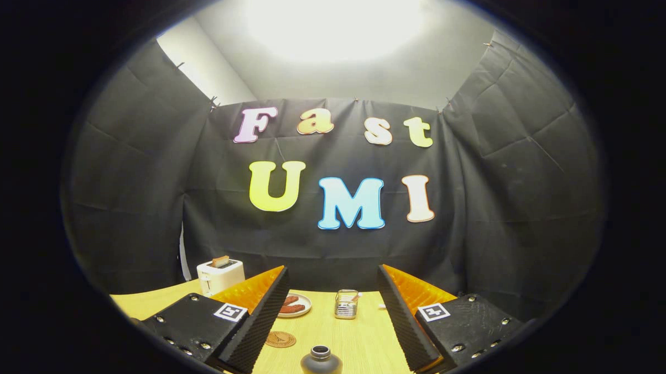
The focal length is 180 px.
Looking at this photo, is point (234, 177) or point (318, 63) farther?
point (318, 63)

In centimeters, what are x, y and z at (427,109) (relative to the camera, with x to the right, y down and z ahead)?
(70.0, -67.6, 110.2)

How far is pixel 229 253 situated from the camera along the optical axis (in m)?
0.801

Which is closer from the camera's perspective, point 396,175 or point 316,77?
point 396,175

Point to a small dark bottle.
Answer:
(321, 367)

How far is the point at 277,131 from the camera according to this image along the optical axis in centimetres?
104.3

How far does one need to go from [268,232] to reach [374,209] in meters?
0.535

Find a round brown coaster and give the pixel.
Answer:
(280, 339)

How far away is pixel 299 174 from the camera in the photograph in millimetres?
917

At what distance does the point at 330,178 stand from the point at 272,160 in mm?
354

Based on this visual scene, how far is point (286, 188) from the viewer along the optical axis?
0.895 m

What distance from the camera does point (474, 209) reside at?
0.655 metres

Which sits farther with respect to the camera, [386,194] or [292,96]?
[292,96]

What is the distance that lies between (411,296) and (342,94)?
8.877ft

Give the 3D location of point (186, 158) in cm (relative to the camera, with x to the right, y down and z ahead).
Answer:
(-104.0, -25.2, 96.3)

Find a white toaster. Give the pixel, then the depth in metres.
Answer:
[220,275], 0.454 metres

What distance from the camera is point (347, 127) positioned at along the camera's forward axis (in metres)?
1.020

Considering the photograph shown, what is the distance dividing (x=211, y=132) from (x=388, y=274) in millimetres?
1479

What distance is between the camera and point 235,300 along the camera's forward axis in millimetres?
77

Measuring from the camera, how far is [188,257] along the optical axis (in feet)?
2.601

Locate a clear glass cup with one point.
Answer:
[345,304]

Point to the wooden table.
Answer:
(358, 344)
